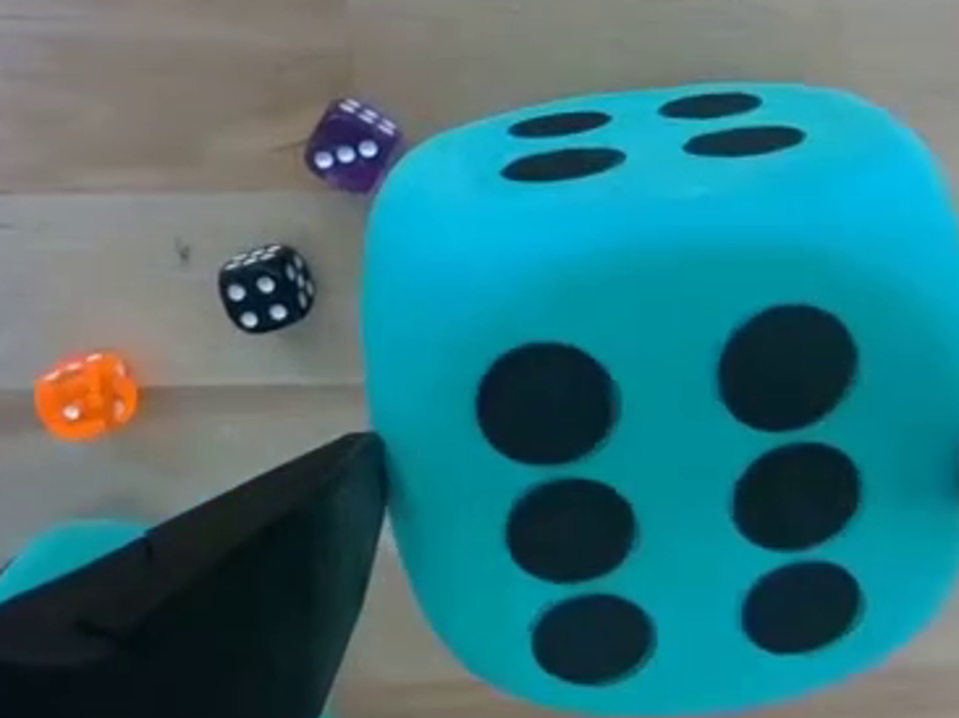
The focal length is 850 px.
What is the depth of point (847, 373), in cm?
10.3
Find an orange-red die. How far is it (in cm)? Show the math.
Pixel: (85, 394)
Edges: (68, 359), (102, 433)
Size in the image = √((102 - 68)² + (433 - 359)²) = 81 px
Actual size ≈ 1.7 cm
Depth = focal length × actual size / size in the image = 850 × 1.7 / 81 = 17.8 cm
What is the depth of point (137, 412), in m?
0.188
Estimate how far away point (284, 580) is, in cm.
8.0
